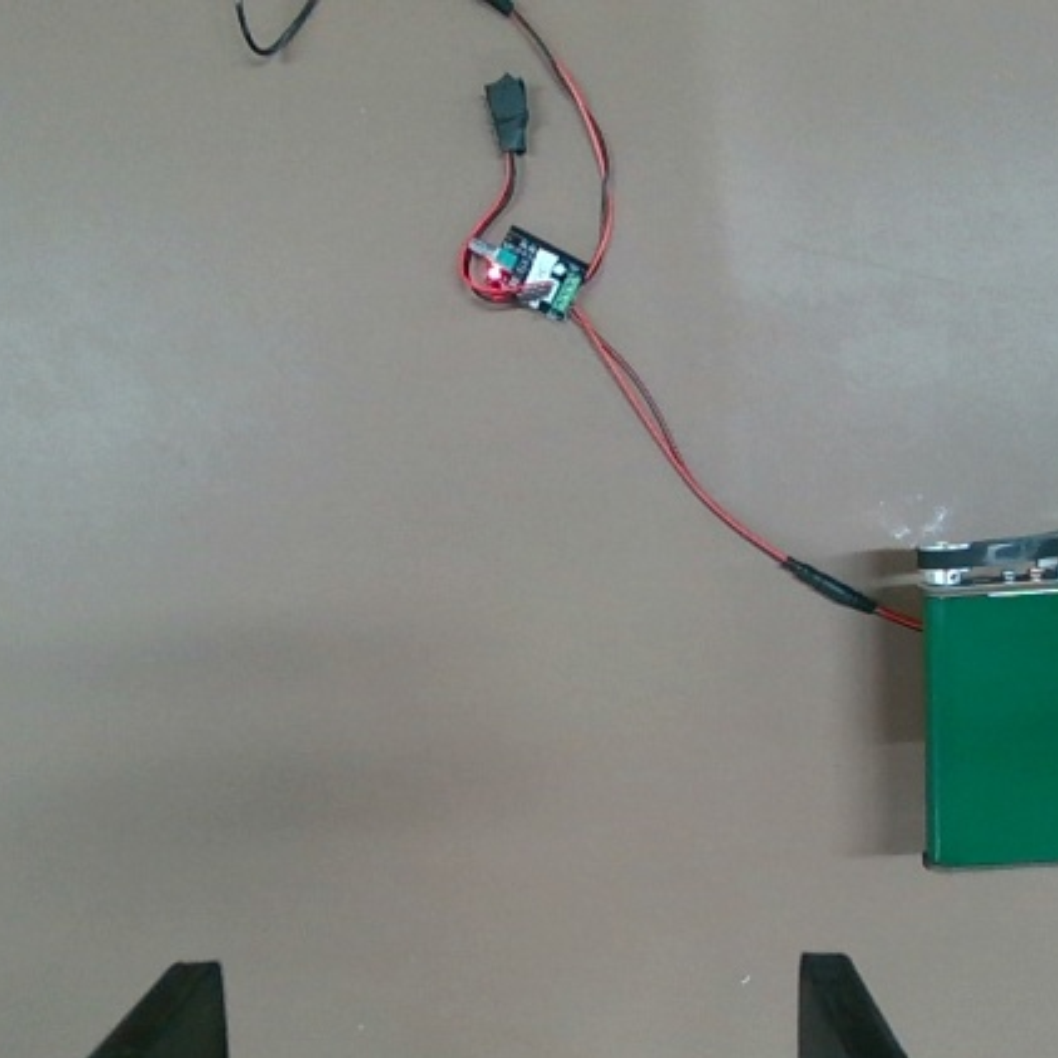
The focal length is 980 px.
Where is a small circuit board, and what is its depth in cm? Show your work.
Position in the image: (540, 269)
Edge pixels: (492, 252), (575, 294)
Size in the image = sqrt((575 - 492)^2 + (294 - 252)^2) = 93 px
Real size: about 5.1 cm
Distance from the camera = focal length * real size / size in the image = 980 * 5.1 / 93 = 53.7 cm
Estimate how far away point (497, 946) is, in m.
0.614
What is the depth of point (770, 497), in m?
0.564
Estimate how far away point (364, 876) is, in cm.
60.8
